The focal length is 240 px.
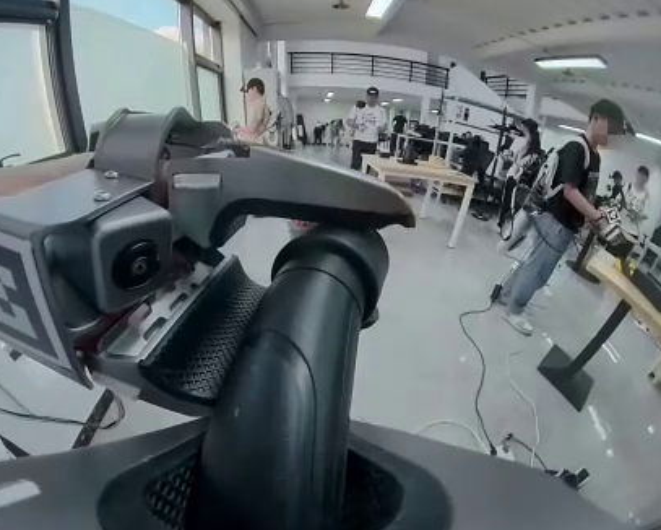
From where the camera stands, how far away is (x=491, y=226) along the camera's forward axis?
3.534 m

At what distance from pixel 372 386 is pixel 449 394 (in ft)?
1.281

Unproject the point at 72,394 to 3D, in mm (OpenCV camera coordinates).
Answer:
(-1174, 585, 650)

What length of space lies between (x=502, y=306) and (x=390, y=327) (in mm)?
1042

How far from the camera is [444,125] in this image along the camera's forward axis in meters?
4.293

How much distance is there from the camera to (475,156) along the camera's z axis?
3.613m

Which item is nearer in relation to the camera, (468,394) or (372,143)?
(468,394)

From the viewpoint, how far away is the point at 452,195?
4543 mm

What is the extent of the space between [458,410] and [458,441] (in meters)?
0.157

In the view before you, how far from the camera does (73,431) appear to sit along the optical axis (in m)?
0.534

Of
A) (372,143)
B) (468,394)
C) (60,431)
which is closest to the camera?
(60,431)

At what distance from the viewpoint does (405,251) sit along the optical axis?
7.901 ft

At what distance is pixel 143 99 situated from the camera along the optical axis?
54.68 inches

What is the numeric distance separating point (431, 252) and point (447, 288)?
61.3 centimetres

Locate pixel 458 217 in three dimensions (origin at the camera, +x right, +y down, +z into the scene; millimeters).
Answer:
(1316, -499, 2494)

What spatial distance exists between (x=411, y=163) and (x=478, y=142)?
6.211 feet

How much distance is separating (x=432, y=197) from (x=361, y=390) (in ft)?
13.925

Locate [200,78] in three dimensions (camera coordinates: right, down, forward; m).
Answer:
(-1.345, -2.191, 2.246)

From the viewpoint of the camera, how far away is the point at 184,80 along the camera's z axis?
6.400ft

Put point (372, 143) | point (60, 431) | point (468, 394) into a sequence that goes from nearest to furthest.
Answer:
point (60, 431) < point (468, 394) < point (372, 143)

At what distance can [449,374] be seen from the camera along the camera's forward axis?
1205 mm
